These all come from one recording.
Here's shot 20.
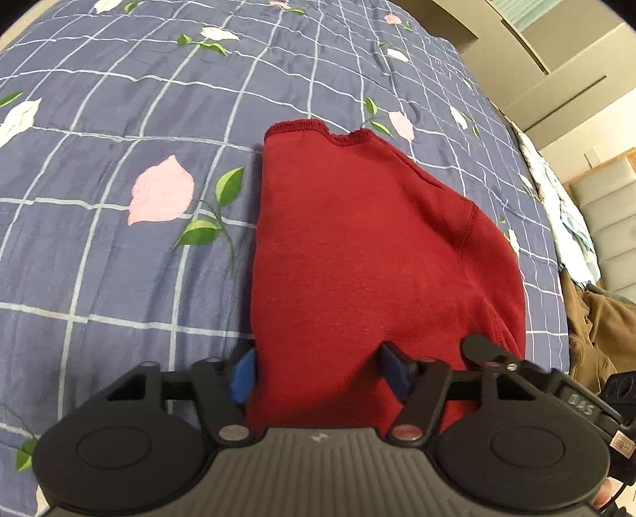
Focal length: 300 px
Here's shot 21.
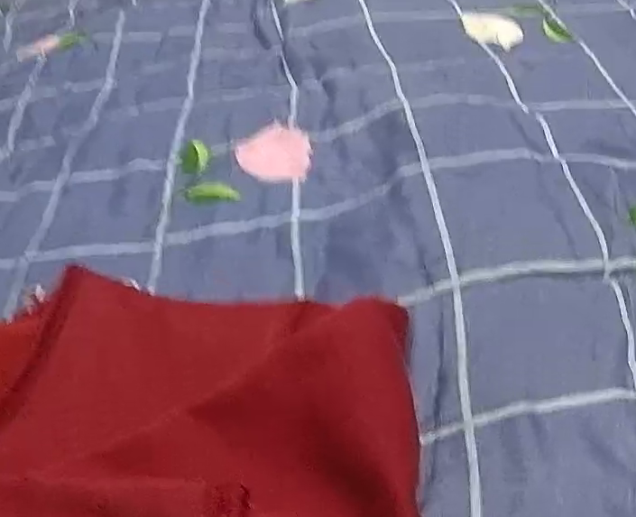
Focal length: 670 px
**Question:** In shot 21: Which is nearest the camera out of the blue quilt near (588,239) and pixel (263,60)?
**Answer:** The blue quilt near (588,239), by the look of it.

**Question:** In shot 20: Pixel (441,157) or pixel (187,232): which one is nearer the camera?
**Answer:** That's pixel (187,232).

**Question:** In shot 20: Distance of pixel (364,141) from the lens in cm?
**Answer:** Depth: 20.5 cm.

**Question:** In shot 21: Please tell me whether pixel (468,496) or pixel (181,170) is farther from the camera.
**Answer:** Pixel (181,170), by depth.

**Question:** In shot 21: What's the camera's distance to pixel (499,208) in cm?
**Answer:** That's 29.1 cm.

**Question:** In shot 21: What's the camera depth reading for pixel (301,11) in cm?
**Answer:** It's roughly 50.8 cm from the lens.

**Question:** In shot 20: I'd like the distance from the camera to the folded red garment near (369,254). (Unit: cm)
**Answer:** 16.7 cm or so.

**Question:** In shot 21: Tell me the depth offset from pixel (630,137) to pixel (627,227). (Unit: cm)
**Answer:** I'd say -5.5 cm.

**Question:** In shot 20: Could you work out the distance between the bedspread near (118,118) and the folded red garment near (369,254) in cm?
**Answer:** Around 20.8 cm.

